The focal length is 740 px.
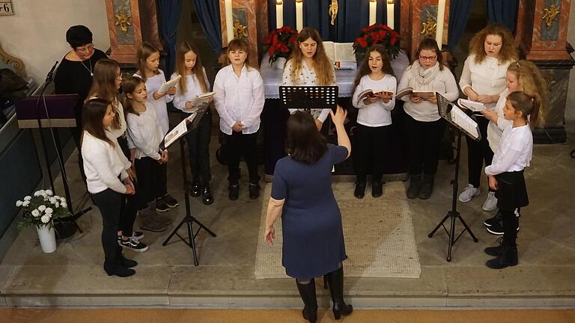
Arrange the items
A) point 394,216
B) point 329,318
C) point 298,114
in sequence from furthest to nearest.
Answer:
point 394,216 > point 329,318 > point 298,114

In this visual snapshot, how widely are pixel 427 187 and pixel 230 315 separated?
2.23m

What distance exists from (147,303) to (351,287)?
1.52 meters

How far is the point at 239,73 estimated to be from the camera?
6223 millimetres

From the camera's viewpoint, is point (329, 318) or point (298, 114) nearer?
point (298, 114)

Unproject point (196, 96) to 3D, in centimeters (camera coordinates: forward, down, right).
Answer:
(602, -53, -74)

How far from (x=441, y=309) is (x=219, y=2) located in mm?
3585

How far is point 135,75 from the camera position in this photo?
5758 mm

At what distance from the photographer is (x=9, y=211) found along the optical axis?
618 cm

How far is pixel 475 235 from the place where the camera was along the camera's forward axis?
598 centimetres

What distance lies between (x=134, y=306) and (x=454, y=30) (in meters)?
4.08

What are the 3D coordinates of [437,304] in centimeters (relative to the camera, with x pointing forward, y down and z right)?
(536, 104, 109)

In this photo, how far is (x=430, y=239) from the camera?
595cm

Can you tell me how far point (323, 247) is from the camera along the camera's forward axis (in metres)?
4.73

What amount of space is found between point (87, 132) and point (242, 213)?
1827 millimetres

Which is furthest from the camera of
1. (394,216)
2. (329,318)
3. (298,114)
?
(394,216)

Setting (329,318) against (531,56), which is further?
(531,56)

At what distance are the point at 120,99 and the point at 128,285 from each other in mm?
1442

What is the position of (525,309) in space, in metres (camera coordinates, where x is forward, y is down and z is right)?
(5.32, 1.07, 1.71)

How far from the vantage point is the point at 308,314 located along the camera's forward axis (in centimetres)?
512

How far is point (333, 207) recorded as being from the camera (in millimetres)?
4660

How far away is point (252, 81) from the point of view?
6.23 m
